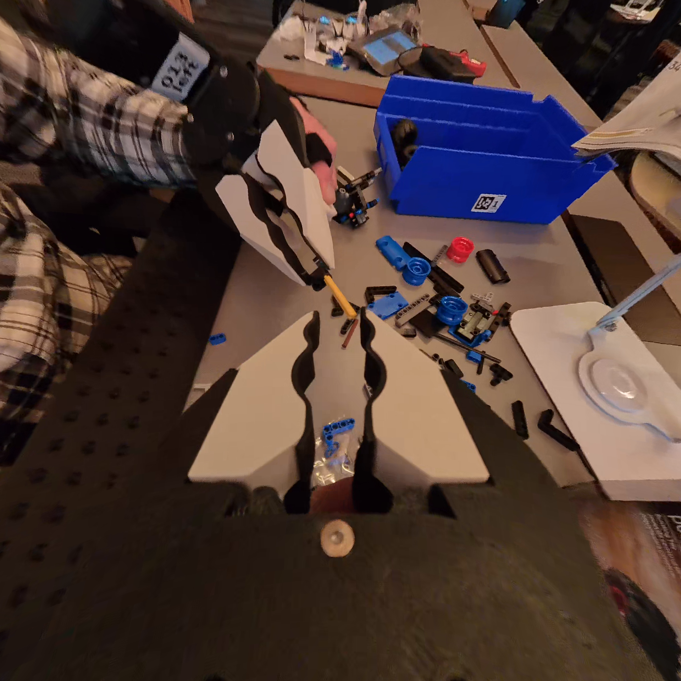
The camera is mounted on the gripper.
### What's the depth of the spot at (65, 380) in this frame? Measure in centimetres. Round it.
About 24 cm.

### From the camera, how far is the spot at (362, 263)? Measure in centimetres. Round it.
I'd estimate 38 cm.

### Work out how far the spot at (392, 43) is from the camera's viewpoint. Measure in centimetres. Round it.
About 65 cm.

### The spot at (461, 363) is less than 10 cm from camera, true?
No.

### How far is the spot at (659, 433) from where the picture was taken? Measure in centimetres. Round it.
Its depth is about 30 cm.

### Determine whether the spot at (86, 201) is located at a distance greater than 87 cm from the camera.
No.

